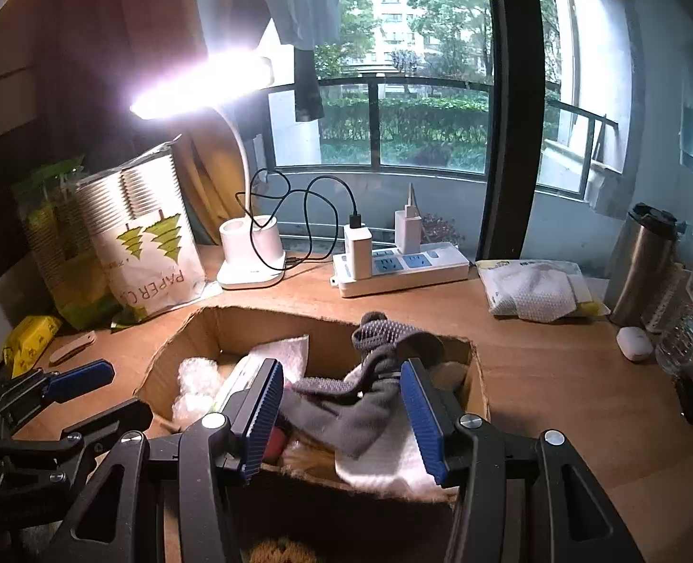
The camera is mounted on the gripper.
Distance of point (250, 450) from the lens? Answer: 7.0 cm
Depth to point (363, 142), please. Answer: 50.1 cm
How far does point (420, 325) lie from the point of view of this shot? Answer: 33.4 cm
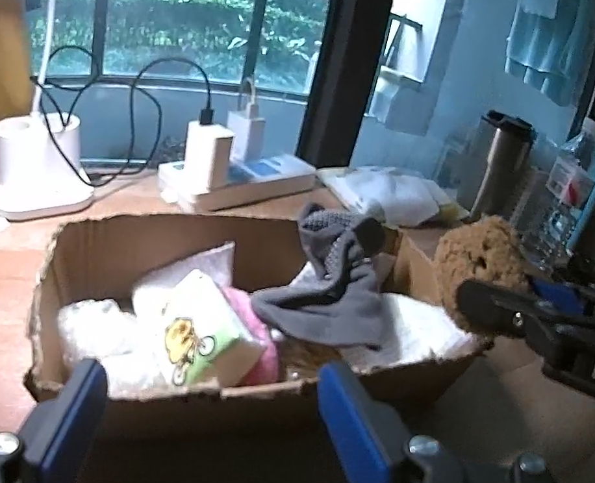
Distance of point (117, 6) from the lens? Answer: 43.7 cm
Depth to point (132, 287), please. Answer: 25.2 cm
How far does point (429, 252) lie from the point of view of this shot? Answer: 45.6 cm
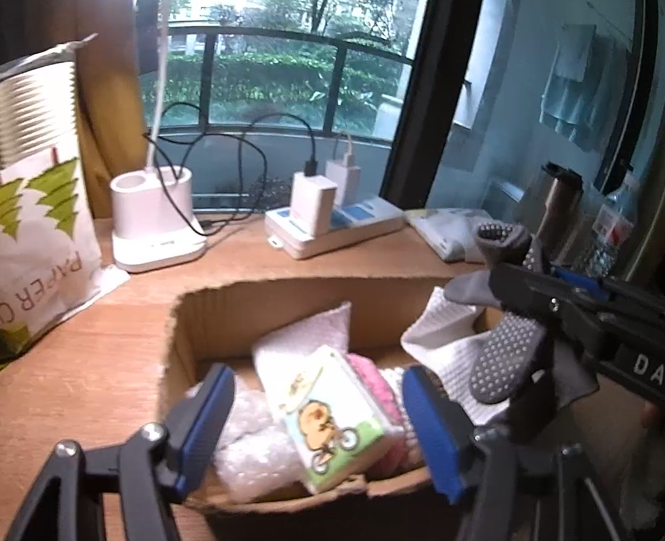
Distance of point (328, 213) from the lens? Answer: 33.3 cm
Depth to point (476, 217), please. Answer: 45.9 cm
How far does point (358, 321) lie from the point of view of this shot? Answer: 23.2 cm
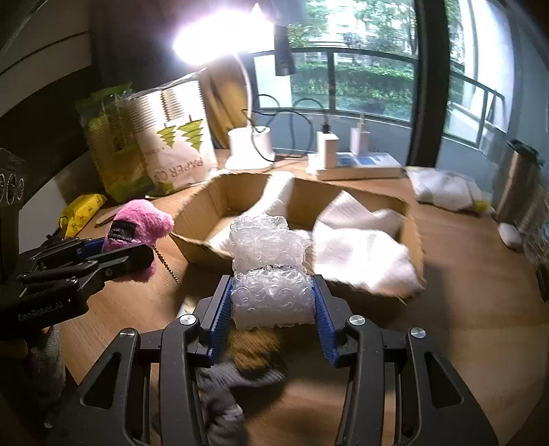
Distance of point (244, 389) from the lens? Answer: 13.4 cm
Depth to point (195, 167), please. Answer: 38.7 cm
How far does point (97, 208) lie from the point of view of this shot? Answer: 36.8 cm
